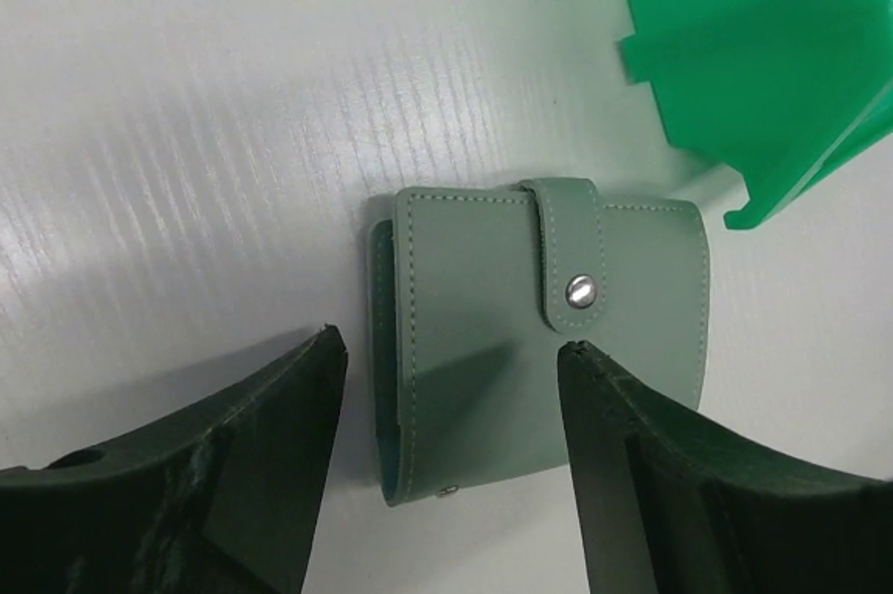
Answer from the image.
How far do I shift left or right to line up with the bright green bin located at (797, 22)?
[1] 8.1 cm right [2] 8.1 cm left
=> 1
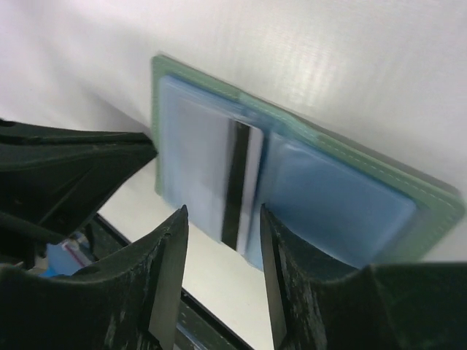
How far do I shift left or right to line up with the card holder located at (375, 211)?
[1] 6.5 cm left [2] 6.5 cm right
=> 2
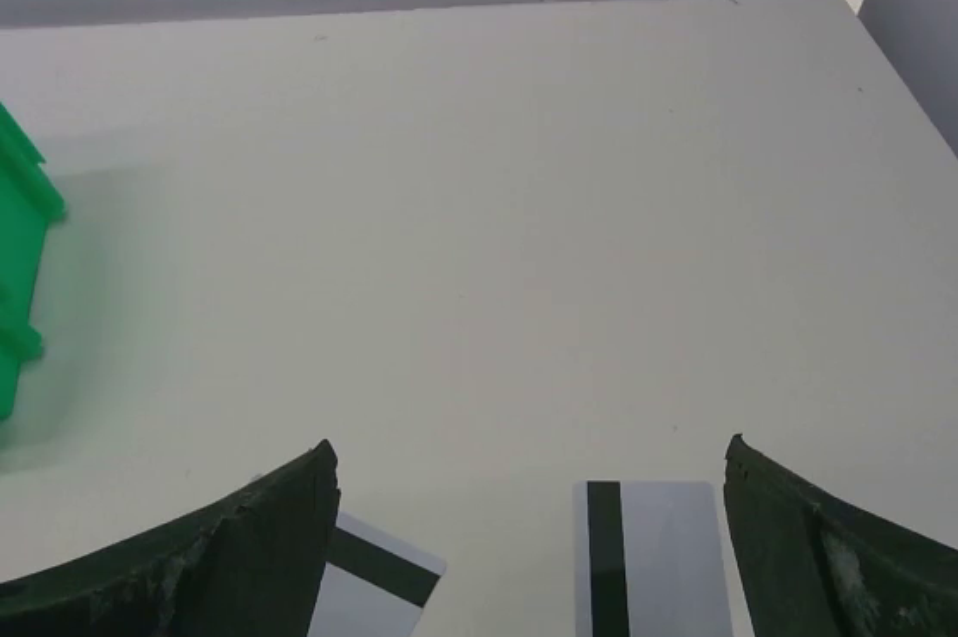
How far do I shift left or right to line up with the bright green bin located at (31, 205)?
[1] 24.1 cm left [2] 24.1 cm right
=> 1
